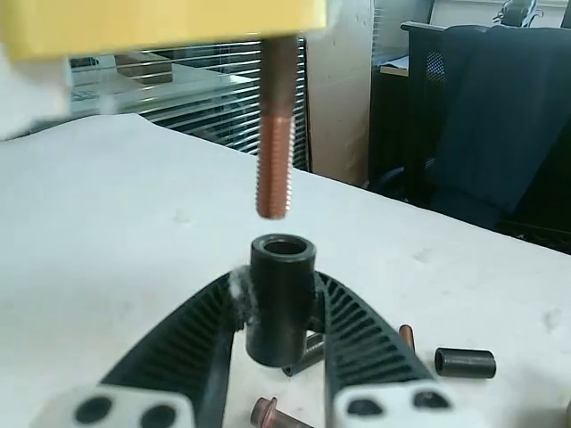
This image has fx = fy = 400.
Camera distance of the black sleeve near (283, 267)? Answer: ~11.3 centimetres
In three-dimensional space, how far apart are the spot at pixel (357, 14) and the black sleeve near (283, 267)? Answer: ~166.6 centimetres
which is deeper the spot at pixel (82, 368) or the spot at pixel (264, 281) Answer: the spot at pixel (82, 368)
what is distance of the spot at pixel (357, 14) to the camera Answer: ~156.0 centimetres
Compute the norm of the vector from the spot at pixel (212, 173) to the spot at pixel (177, 234). Answer: ~17.5 centimetres
If you stretched a string from the spot at pixel (111, 254) straight to the spot at pixel (264, 281), how long would it be? Answer: ~31.2 centimetres
I need to know which of the spot at pixel (353, 85) and the spot at pixel (177, 234) is farther from the camera. Answer: the spot at pixel (353, 85)
Estimate the camera's range to the spot at pixel (111, 254). Answer: ~38.1 centimetres
